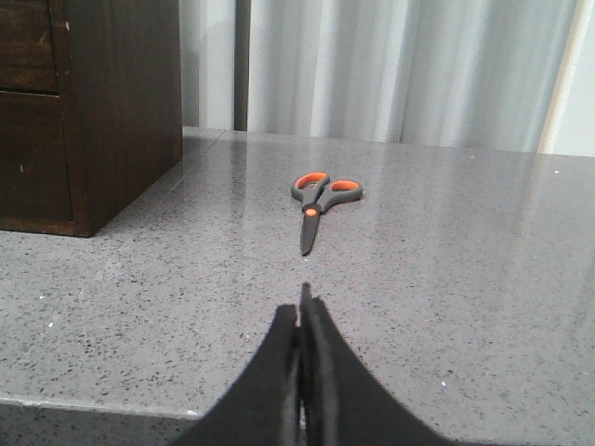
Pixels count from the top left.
Order the spot at 361,380 and the spot at 286,175 by distance to the camera: which is closest? the spot at 361,380
How much farther from the viewer is the spot at 345,35 than the spot at 557,332? 42.7 centimetres
Depth estimate for the spot at 104,314, please. 28.3 centimetres
Compute the norm of the vector from the spot at 169,335 to the spot at 361,380. 21.3 centimetres
What depth would a depth sensor at the camera report for the spot at 358,134? 79.0 centimetres
What's the z-distance of the spot at 169,335 from the camera? 26.9 centimetres
The spot at 358,134 from the spot at 345,35, distance? 16.0 centimetres
